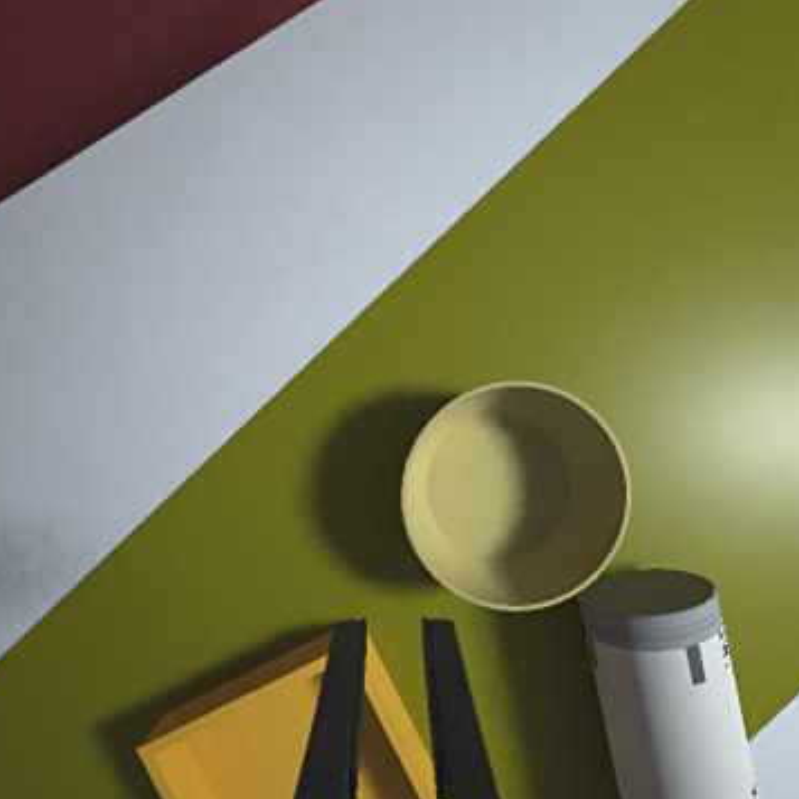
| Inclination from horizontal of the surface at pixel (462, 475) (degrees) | 0° |
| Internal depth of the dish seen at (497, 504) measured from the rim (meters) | 0.039 metres |
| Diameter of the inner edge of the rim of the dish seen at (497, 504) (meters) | 0.098 metres |
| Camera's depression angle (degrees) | 86° |
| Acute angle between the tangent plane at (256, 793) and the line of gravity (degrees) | 90° |
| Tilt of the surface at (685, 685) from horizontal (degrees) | 6° |
